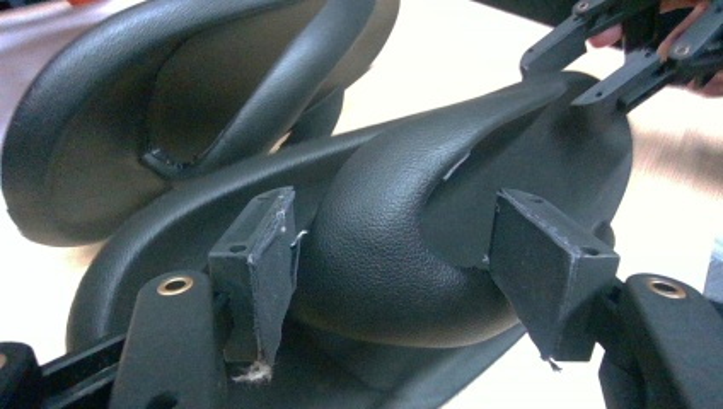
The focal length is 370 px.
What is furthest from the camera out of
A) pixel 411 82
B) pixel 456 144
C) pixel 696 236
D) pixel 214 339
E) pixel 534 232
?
pixel 411 82

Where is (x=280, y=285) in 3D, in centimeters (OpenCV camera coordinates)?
(-1.9, 1.9, 8.8)

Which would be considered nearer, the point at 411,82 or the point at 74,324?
the point at 74,324

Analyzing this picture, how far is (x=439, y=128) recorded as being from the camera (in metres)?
0.111

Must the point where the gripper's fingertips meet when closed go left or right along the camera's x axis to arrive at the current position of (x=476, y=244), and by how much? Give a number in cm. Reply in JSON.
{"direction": "right", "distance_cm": 3.2}

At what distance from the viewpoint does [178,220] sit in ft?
0.392

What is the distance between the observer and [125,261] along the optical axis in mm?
107

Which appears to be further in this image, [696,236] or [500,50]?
[500,50]

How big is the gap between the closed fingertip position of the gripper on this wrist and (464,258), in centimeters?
3.0

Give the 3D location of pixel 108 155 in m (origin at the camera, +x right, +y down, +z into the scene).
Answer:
(-0.111, -0.021, 0.160)

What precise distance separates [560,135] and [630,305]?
5.56 inches

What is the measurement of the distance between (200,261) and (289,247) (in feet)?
0.173

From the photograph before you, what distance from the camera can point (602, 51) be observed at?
385mm

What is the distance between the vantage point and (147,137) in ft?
0.565

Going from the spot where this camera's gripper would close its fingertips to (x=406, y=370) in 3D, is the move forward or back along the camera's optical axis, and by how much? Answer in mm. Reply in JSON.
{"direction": "forward", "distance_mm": 44}

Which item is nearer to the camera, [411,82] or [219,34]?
[219,34]

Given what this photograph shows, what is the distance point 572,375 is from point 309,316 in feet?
0.432

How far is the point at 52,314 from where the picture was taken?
17.2cm

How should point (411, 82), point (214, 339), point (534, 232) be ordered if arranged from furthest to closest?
point (411, 82)
point (534, 232)
point (214, 339)

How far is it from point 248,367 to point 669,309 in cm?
7.8

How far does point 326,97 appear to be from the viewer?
28.1 centimetres

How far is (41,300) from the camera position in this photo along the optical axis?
6.94 inches

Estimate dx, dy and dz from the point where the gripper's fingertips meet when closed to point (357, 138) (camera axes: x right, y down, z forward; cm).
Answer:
(-1.1, -3.5, 4.3)

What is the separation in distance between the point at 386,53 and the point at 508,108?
26.5 centimetres

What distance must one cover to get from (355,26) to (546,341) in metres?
0.183

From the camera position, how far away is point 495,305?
0.108 meters

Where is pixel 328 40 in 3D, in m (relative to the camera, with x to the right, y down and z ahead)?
(-0.017, -0.085, 0.190)
